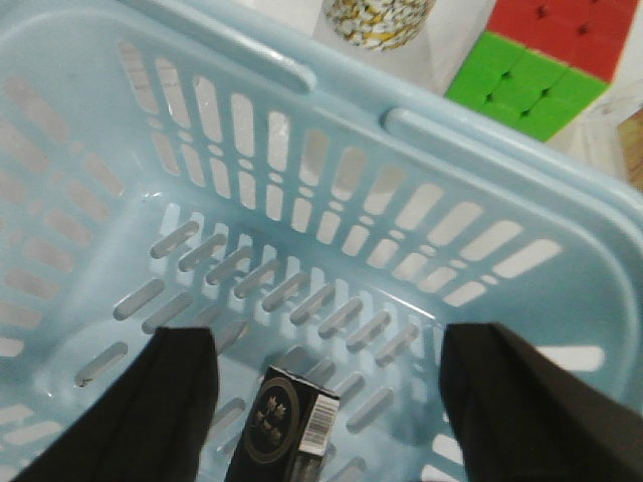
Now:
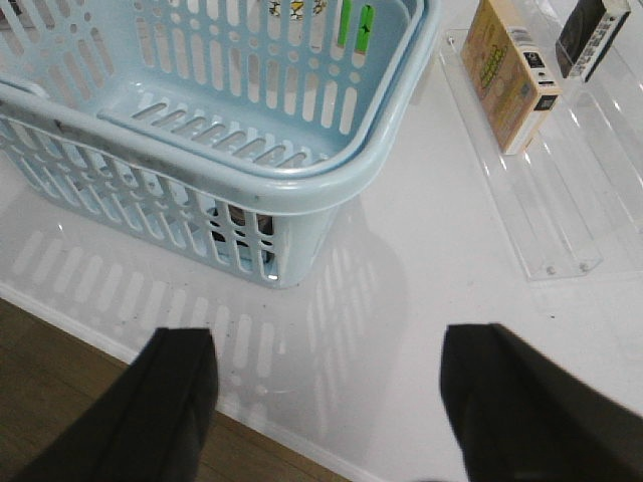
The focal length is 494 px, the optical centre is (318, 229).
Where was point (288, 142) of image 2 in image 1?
[367, 294]
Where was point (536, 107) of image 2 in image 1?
out of view
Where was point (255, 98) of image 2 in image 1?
[326, 241]
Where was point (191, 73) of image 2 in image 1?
[234, 197]
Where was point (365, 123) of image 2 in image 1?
out of view
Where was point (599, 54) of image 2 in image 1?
out of view
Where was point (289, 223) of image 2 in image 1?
out of view
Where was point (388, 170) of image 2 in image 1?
hidden
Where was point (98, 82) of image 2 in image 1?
[102, 213]
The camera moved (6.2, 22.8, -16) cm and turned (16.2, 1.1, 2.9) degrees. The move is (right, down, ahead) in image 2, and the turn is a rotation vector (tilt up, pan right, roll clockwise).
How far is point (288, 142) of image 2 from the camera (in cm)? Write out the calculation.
Match in image 1: (367, 294)
Lens distortion: small
Without the rotation = (367, 294) rotated by (-16.2, -1.1, -2.9) degrees = (368, 443)
Shift in y = 443 - 142 = 301 px
Pixels from centre = 443 - 229 = 214 px
Depth = (focal length * move down - pixels from centre * move ahead) / shift = (494 * 22.8 - 214 * (-16)) / 301 = (11263.2 - (-3424)) / 301 = 14687.2 / 301 = 48.8 cm
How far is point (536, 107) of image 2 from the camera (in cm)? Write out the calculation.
Match in image 1: out of view, so can't triangulate
Depth: about 45.1 cm
